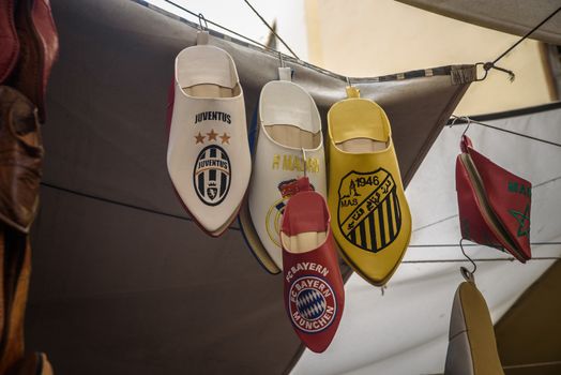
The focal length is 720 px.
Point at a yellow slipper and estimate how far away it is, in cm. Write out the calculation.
Position in the image: (366, 190)
Edge pixels: (351, 87), (379, 284)
Apparent size = √((379 - 351)² + (284 - 87)²) = 199 px
Actual size ≈ 28.9 cm
Depth = focal length × actual size / apparent size = 720 × 28.9 / 199 = 104.6 cm
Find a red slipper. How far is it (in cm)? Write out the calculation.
Position in the image: (311, 269)
Edge pixels: (302, 179), (319, 350)
Apparent size = √((319 - 302)² + (350 - 179)²) = 172 px
Actual size ≈ 22.3 cm
Depth = focal length × actual size / apparent size = 720 × 22.3 / 172 = 93.3 cm
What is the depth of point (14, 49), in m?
0.810
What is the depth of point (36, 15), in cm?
85.6
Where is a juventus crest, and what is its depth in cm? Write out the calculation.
Position in the image: (212, 175)
Edge pixels: (211, 205), (213, 145)
Apparent size = √((213 - 211)² + (205 - 145)²) = 60 px
Actual size ≈ 7.9 cm
Depth = focal length × actual size / apparent size = 720 × 7.9 / 60 = 94.8 cm
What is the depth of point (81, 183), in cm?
125.1
